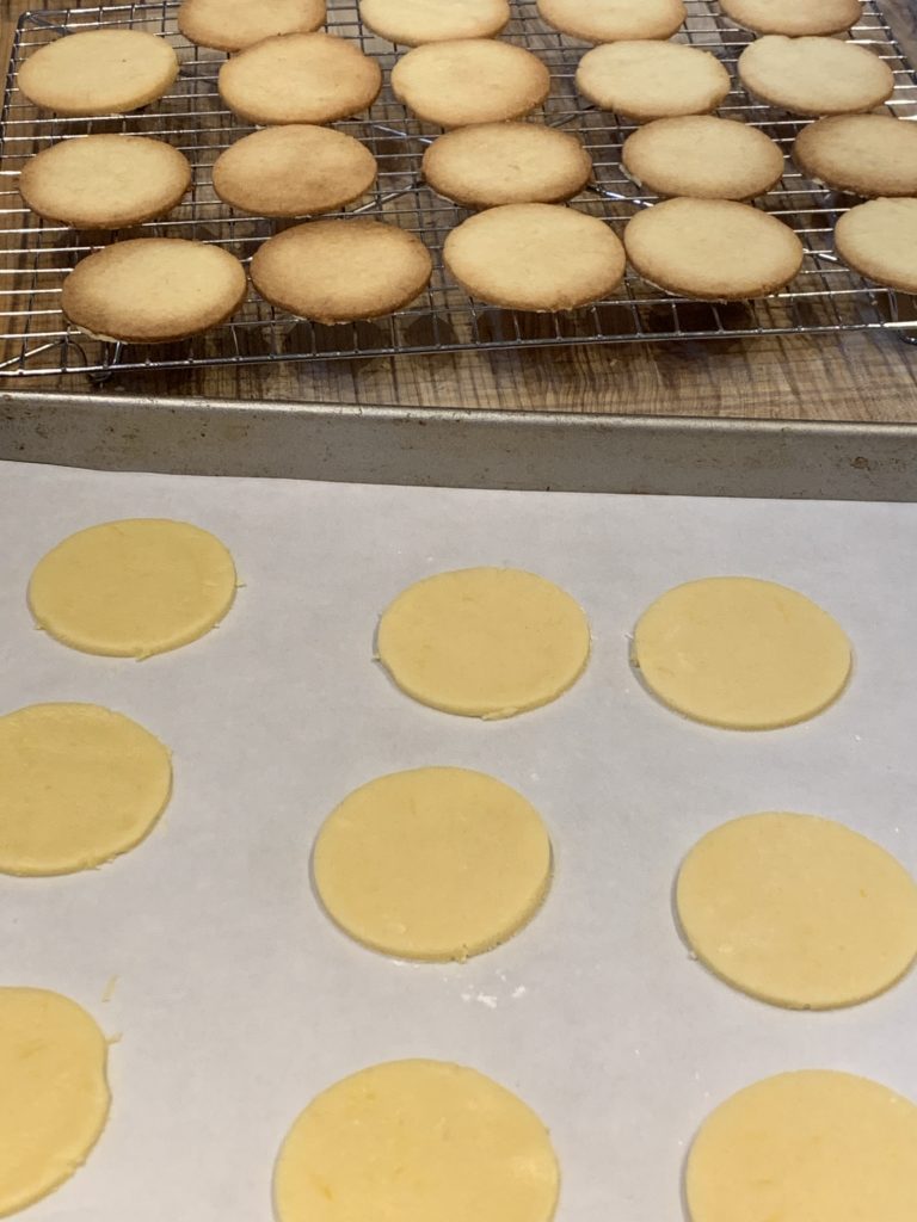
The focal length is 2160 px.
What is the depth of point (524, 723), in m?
0.627
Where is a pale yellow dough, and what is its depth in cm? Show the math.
Location: (434, 863)
Edges: (313, 870), (551, 856)
Apparent span = √((551 - 313)² + (870 - 856)²) = 238 px
Physical span ≈ 6.5 cm
Distance = focal length · physical span / apparent span = 2160 · 6.5 / 238 = 59.0 cm
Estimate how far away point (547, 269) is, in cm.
75.9
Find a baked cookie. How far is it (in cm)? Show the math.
Location: (535, 257)
Edges: (443, 252), (623, 261)
Apparent span = √((623 - 443)² + (261 - 252)²) = 180 px
Physical span ≈ 6.4 cm
Distance = focal length · physical span / apparent span = 2160 · 6.4 / 180 = 76.8 cm
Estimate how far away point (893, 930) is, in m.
0.575
